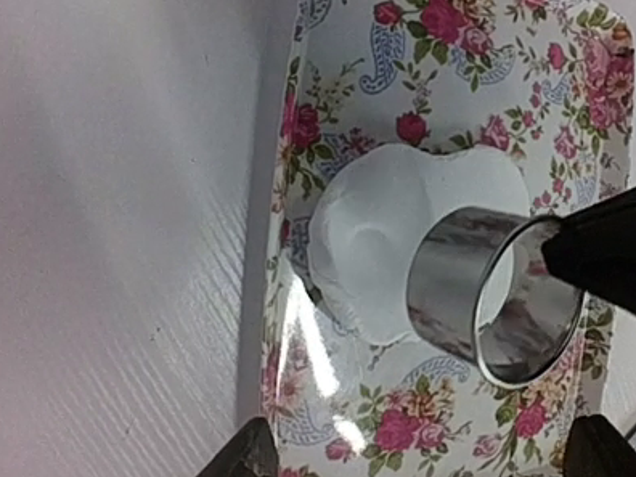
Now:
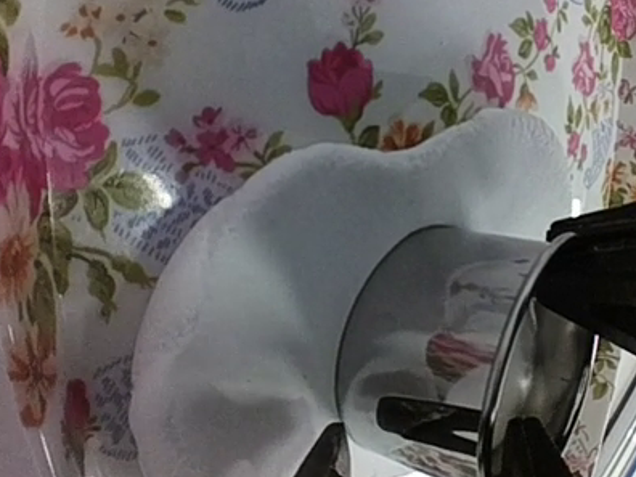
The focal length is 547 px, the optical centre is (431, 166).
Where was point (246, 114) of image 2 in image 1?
[370, 133]
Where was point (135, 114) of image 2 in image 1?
[329, 125]
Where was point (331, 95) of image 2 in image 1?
[406, 132]
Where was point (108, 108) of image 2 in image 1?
[319, 121]
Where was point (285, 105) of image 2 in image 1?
[386, 132]
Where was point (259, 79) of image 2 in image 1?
[376, 121]
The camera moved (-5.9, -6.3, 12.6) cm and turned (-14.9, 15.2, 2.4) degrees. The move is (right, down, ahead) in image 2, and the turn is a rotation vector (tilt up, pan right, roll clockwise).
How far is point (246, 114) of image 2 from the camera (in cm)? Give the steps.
Same point in image 1: (370, 133)
Lens distortion: too large to triangulate
Estimated depth ≈ 8.8 cm
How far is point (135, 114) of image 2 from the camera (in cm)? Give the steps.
Same point in image 1: (329, 125)
Lens distortion: too large to triangulate
Estimated depth ≈ 7.4 cm
